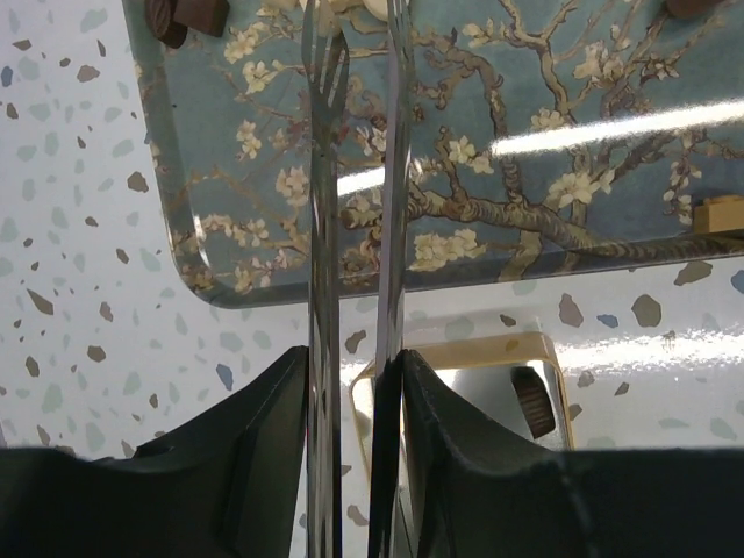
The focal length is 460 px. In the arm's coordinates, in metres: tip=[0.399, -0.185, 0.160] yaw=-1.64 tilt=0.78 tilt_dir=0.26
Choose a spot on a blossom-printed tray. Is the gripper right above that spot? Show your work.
Blossom-printed tray: pixel (577, 124)
Going straight down, the gripper lands at: (431, 296)
Offset right in the image ~ 0.079 m
Offset up in the image ~ 0.099 m
Image right, in the arm's axes = (cos(yaw), sin(yaw)) = (cos(-1.64), sin(-1.64)) = (-0.069, -0.998)
Image up, in the arm's axes = (-sin(yaw), cos(yaw)) = (0.998, -0.069)
Move = offset right * image right + offset up * image up = 0.079 * (-0.069, -0.998) + 0.099 * (0.998, -0.069) = (0.093, -0.086) m
Target = tip + move = (0.399, -0.185) + (0.093, -0.086) = (0.492, -0.271) m
Length of the move = sqrt(0.093**2 + (-0.086)**2) = 0.127 m
Lined up (within 0.02 m)? 0.127 >= 0.02, so no
